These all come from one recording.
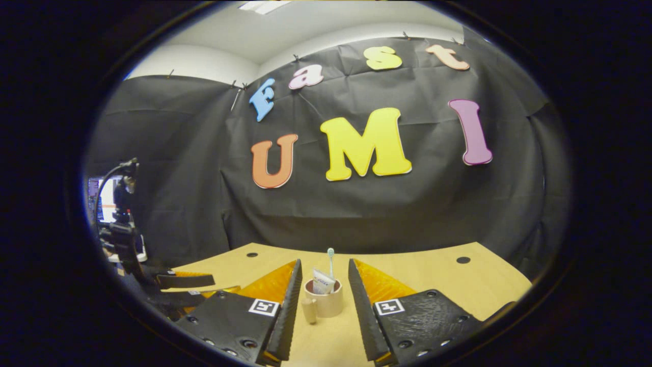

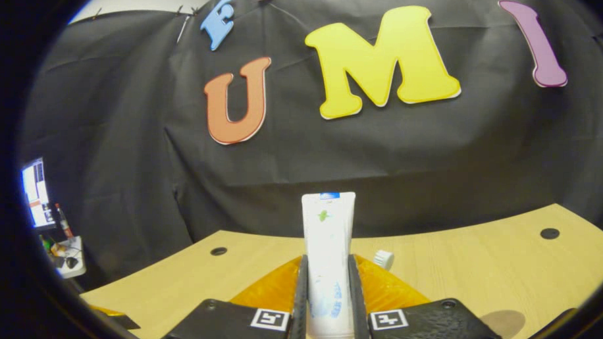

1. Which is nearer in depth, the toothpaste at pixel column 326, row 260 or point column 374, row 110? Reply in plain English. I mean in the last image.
The toothpaste at pixel column 326, row 260 sits closer.
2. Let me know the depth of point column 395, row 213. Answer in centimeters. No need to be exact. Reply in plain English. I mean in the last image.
48 cm from the camera.
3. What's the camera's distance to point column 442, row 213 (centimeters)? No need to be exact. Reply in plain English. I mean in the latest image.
42 cm from the camera.
